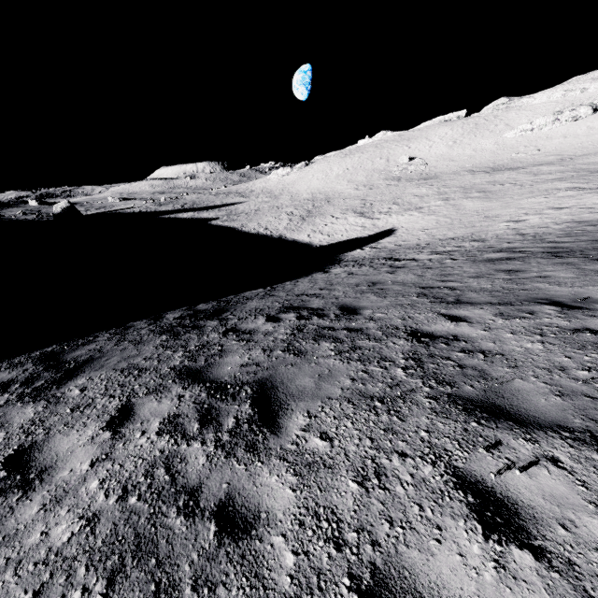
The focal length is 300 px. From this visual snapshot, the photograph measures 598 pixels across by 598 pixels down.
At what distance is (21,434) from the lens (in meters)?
3.89

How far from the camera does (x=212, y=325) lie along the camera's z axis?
777 centimetres

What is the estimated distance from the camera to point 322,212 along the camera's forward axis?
45.3 meters

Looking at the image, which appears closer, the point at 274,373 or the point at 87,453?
the point at 87,453

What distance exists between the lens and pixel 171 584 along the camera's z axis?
2.05 meters

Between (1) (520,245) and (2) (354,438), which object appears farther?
(1) (520,245)

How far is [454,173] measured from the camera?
50.3 meters

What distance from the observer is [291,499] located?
2.52m

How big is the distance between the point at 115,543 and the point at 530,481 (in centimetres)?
329

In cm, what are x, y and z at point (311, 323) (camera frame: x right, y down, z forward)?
(29, 56, 677)

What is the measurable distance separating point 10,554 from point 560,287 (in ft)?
31.6

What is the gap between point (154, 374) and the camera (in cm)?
504

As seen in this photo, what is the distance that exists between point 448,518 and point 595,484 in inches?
45.2

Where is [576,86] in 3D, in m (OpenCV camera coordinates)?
(55.42, -42.52, 59.81)

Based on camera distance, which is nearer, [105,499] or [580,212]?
[105,499]

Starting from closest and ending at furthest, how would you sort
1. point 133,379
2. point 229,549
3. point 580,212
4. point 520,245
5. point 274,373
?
point 229,549, point 274,373, point 133,379, point 520,245, point 580,212

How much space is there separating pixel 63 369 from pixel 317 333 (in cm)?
495

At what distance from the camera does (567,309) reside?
212 inches

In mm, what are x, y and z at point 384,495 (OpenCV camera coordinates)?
(693, 1593, 2422)

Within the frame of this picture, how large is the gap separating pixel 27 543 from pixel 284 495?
2105 mm

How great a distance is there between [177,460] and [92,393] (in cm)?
250

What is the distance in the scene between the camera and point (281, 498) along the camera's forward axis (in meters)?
2.54

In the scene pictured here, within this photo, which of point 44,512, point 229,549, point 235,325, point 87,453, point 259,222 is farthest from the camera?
point 259,222
